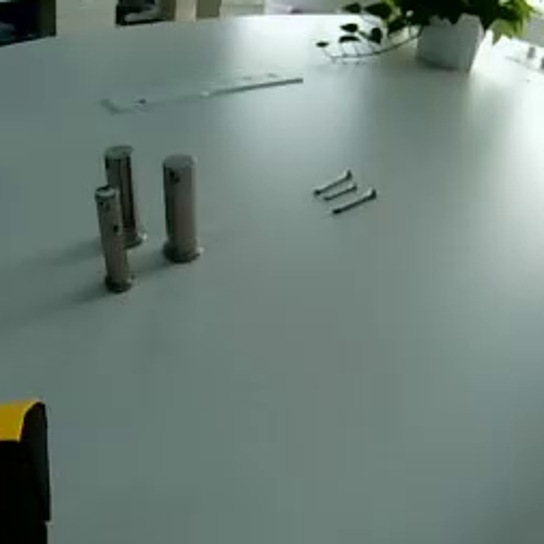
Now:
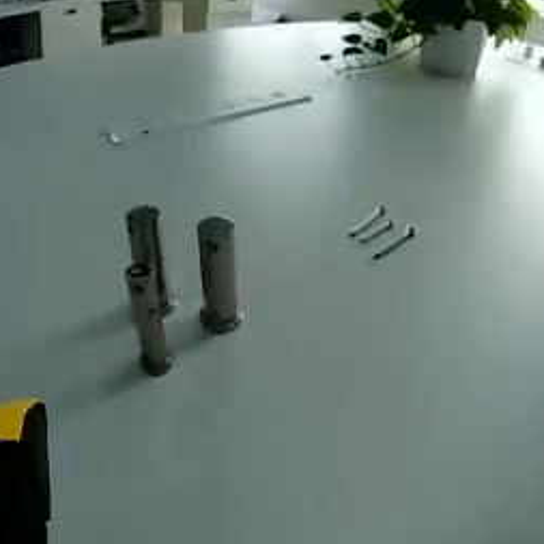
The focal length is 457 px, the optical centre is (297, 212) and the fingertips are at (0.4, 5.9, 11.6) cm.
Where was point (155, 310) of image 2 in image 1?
[119, 228]
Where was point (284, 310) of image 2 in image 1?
[246, 251]
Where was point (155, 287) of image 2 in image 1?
[121, 208]
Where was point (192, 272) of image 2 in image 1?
[159, 206]
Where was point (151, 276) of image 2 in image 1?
[117, 195]
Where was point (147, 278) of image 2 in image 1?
[112, 194]
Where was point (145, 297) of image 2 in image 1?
[110, 214]
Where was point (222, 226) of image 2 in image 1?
[183, 162]
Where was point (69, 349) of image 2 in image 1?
[45, 271]
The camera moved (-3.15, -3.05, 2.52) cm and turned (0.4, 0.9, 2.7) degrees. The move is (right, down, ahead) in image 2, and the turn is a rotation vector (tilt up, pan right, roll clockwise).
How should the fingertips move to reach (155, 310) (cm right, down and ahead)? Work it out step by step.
In image 1: (119, 228)
Lens distortion: small
Without the rotation = (119, 228) rotated by (-0.4, -0.9, -2.7) degrees = (112, 240)
Disparity in y = 240 - 310 = -70 px
Pixels from centre = 240 - 212 = 28 px
Depth = (focal length * move down - pixels from centre * move ahead) / disparity = (457 * (-3.05) - 28 * 2.52) / (-70) = (-1393.85 - 70.56) / (-70) = -1464.41 / (-70) = 20.9 cm
Right of the camera: about -6.8 cm
Down from the camera: about 4.7 cm
Offset = (right, down, depth) - fingertips = (-6.8, 4.7, 20.9) - (0.4, 5.9, 11.6) = (-7.2, -1.2, 9.3) cm
Would the fingertips close on that exact spot? no
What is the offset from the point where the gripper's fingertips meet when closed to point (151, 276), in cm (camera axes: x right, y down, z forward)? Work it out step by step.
In image 1: (117, 195)
Lens distortion: small
Without the rotation = (117, 195) rotated by (-0.4, -0.9, -2.7) degrees = (108, 207)
Disparity in y = 207 - 276 = -69 px
Pixels from centre = 207 - 212 = -5 px
Depth = (focal length * move down - pixels from centre * move ahead) / disparity = (457 * (-3.05) - (-5) * 2.52) / (-69) = (-1393.85 - (-12.6)) / (-69) = -1381.25 / (-69) = 20.0 cm
Right of the camera: about -6.7 cm
Down from the camera: about 2.9 cm
Offset = (right, down, depth) - fingertips = (-6.7, 2.9, 20.0) - (0.4, 5.9, 11.6) = (-7.1, -3.0, 8.4) cm
Would the fingertips close on that exact spot? no
